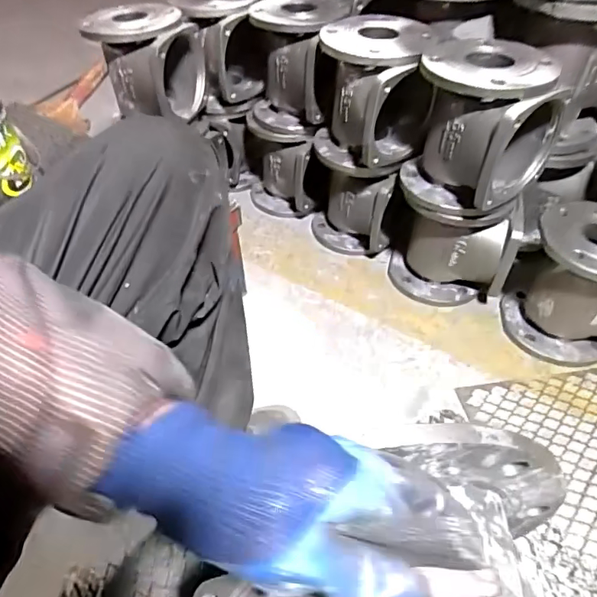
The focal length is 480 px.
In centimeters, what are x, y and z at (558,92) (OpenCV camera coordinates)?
(31.9, -25.3, 60.6)

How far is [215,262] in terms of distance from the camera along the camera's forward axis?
16.09 inches

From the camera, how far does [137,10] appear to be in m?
0.838

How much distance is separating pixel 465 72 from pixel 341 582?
0.629 meters

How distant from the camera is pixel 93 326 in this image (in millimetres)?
246

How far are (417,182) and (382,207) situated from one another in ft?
0.372

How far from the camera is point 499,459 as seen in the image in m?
0.360

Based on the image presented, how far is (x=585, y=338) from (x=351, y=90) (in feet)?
1.802

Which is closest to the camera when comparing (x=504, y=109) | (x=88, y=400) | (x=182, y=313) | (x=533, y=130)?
(x=88, y=400)

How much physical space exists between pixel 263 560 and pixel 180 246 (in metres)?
0.248

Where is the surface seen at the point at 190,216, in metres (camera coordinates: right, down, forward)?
(-0.086, -0.065, 0.375)

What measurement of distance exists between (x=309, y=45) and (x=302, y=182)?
277mm

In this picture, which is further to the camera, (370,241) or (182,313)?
(370,241)

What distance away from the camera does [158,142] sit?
1.258ft

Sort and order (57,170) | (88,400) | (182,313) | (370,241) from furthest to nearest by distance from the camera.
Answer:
1. (370,241)
2. (57,170)
3. (182,313)
4. (88,400)

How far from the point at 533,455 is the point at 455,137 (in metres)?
0.479

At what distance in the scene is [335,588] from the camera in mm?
204

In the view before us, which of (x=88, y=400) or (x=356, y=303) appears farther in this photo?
(x=356, y=303)

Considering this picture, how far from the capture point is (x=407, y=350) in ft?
2.659

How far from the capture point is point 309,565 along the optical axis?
20.2 centimetres

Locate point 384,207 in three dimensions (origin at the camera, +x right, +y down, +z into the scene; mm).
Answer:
(157, -167, 883)

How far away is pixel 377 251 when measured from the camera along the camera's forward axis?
958 mm

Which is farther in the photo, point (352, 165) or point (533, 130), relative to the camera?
point (352, 165)
